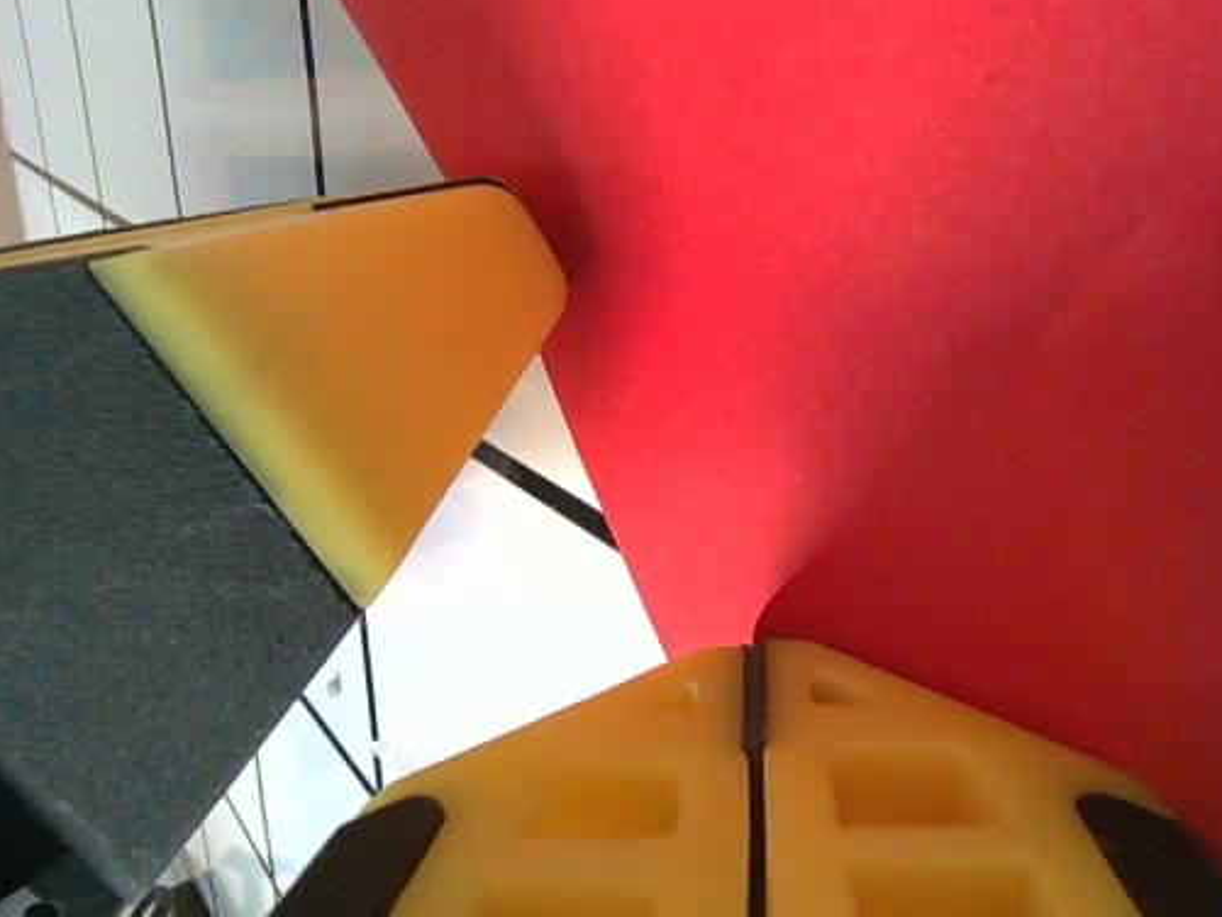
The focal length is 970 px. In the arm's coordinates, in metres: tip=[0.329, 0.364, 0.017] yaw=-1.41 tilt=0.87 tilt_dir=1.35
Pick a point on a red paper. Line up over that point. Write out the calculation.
Red paper: at (923, 89)
Spot straight below the gripper: (791, 680)
Error right in the image ≈ 0.017 m
Error up in the image ≈ 0.056 m
Image right, in the arm's axes = (cos(yaw), sin(yaw)) = (cos(-1.41), sin(-1.41)) = (0.160, -0.987)
Image up, in the arm's axes = (-sin(yaw), cos(yaw)) = (0.987, 0.160)
Move = error right × image right + error up × image up = 0.017 × (0.160, -0.987) + 0.056 × (0.987, 0.160) = (0.058, -0.008) m
Target = tip + move = (0.329, 0.364) + (0.058, -0.008) = (0.387, 0.356) m
Length of the move = √(0.058² + (-0.008)²) = 0.059 m
Lined up before moving (within 0.02 m)? 0.059 ≥ 0.02, so no
